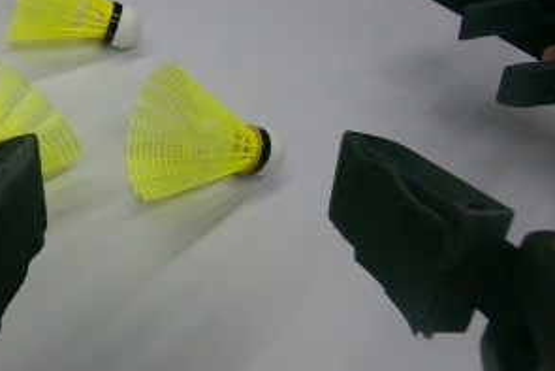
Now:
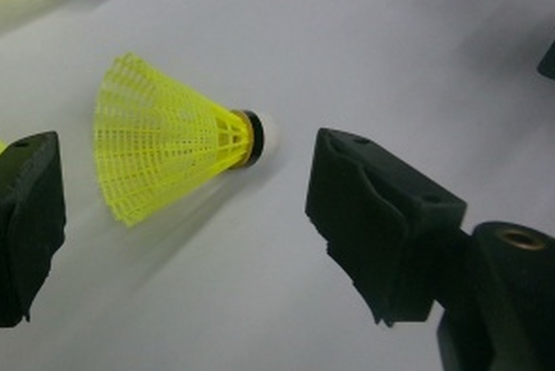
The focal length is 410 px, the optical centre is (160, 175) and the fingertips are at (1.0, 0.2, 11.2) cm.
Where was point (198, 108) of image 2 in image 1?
[220, 117]
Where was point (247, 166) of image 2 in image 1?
[255, 176]
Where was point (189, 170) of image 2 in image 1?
[204, 167]
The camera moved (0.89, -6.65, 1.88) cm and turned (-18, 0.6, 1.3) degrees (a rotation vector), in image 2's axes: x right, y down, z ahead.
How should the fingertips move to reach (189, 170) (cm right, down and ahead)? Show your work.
Match in image 1: (204, 167)
Lens distortion: small
Corrected for the turn = (204, 167) rotated by (18, -0.6, -1.3) degrees = (200, 32)
Disparity in y = 32 - 170 = -138 px
Pixels from centre = 32 - 175 = -143 px
Depth = (focal length * move down - pixels from centre * move ahead) / disparity = (410 * (-6.65) - (-143) * 1.88) / (-138) = (-2726.5 - (-268.84)) / (-138) = -2457.66 / (-138) = 17.8 cm
Right of the camera = (x - centre x) * depth / focal length = (189 - 160) * 17.8 / 410 = 1.3 cm
Down from the camera = (y - centre y) * depth / focal length = (170 - 175) * 17.8 / 410 = -0.2 cm
From the fingertips = (right, down, depth) - fingertips = (1.3, -0.2, 17.8) - (1.0, 0.2, 11.2) = (0.3, -0.4, 6.6) cm
If I closed now, would that point be between the fingertips? no
